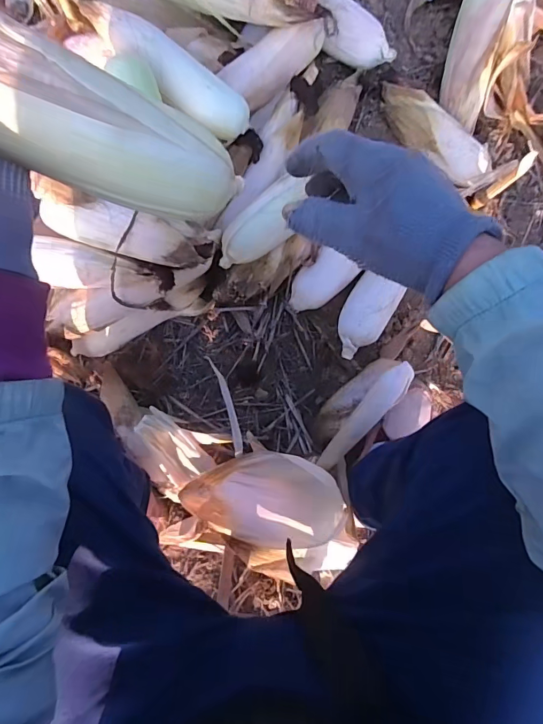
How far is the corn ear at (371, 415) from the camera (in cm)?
60.2
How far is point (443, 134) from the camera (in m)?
0.63
